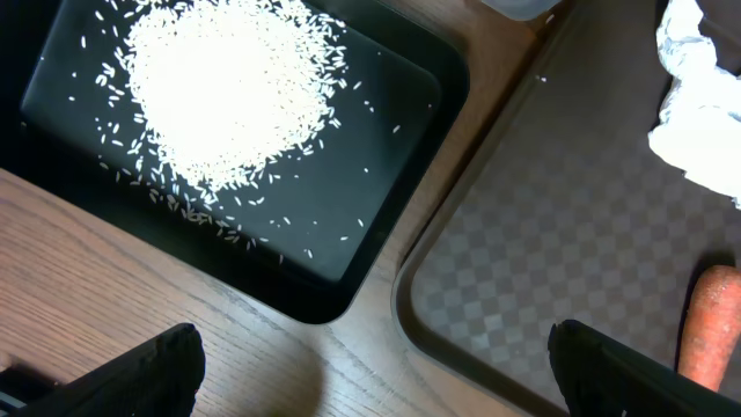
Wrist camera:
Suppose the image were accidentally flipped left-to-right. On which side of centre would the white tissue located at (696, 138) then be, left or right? Left.
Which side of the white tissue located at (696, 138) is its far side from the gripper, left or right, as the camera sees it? Right.
